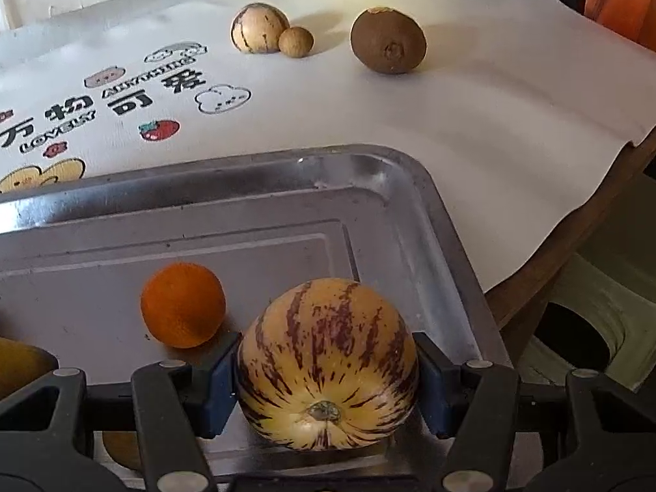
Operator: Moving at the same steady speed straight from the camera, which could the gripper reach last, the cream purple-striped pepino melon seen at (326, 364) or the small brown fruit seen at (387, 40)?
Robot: the small brown fruit
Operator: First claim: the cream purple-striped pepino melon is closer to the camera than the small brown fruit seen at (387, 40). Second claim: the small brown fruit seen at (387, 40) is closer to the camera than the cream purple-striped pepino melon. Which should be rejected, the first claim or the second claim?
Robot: the second claim
